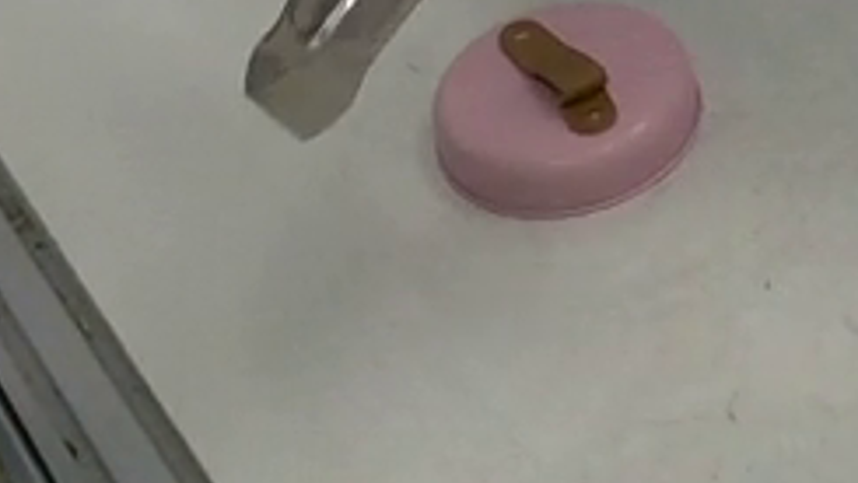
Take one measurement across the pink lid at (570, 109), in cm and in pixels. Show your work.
Physical span ≈ 10.5 cm
Endpoints: (446, 172), (684, 53)
Apparent span = √((684 − 446)² + (172 − 53)²) = 266 px
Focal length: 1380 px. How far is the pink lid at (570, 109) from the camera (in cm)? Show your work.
Distance from the camera = focal length × physical span ÷ apparent span = 1380 × 10.5 ÷ 266 = 54.5 cm
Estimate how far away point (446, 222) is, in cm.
55.0
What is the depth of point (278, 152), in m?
0.603
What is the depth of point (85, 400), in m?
0.547
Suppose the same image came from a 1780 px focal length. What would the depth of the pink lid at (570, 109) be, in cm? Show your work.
Distance from the camera = focal length × physical span ÷ apparent span = 1780 × 10.5 ÷ 266 = 70.3 cm
